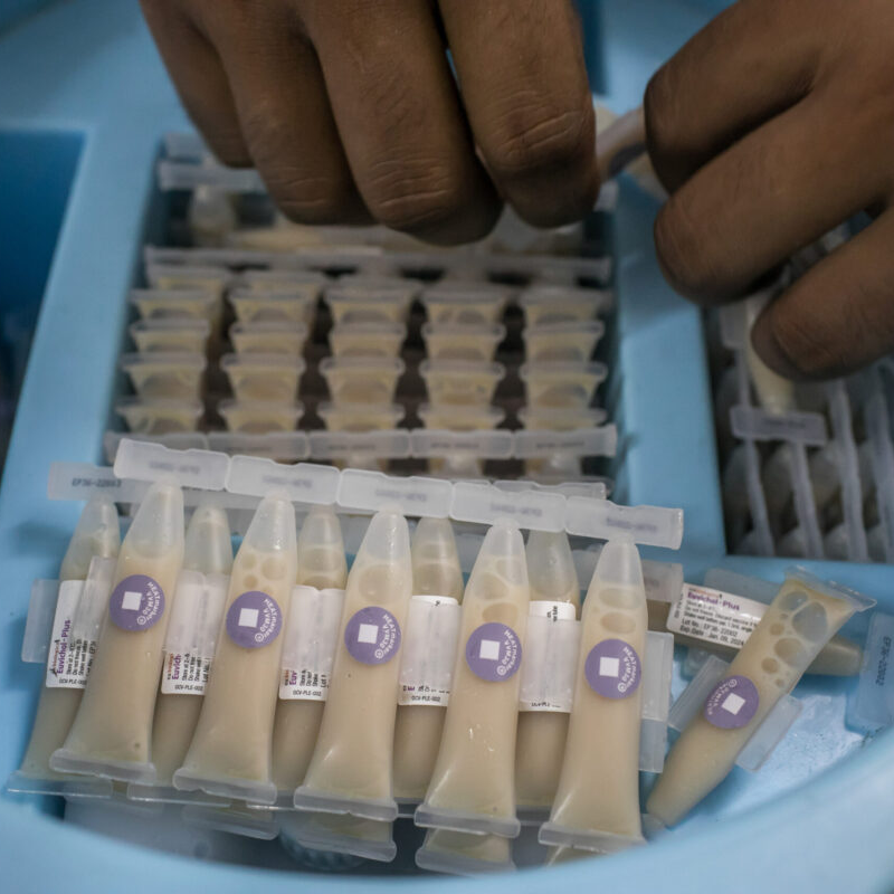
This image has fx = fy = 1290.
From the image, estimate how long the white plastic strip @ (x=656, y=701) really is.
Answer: 2.4 centimetres
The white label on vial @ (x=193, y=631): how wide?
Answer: 0.9 centimetres
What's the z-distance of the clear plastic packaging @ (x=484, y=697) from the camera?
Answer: 22.0 centimetres
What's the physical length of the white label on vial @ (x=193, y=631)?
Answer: 2.2 centimetres
